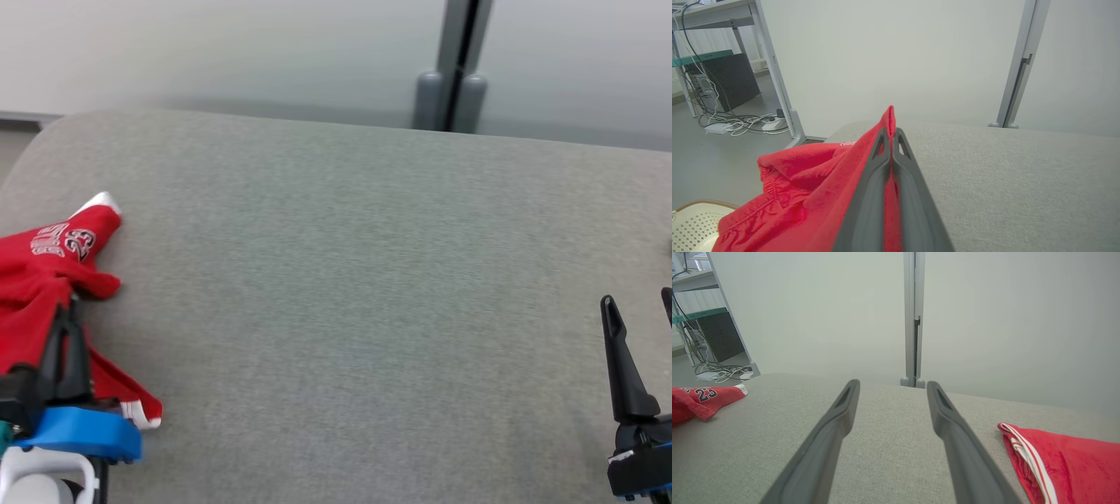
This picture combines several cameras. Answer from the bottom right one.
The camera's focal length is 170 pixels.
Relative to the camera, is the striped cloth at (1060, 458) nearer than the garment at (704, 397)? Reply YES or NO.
YES
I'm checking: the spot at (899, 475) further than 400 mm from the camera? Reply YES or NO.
NO
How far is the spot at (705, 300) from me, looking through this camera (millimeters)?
1665 mm
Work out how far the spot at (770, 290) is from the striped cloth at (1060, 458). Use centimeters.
109.4 cm
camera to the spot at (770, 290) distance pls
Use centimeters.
77.8 cm
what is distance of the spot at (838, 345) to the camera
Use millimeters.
793 mm
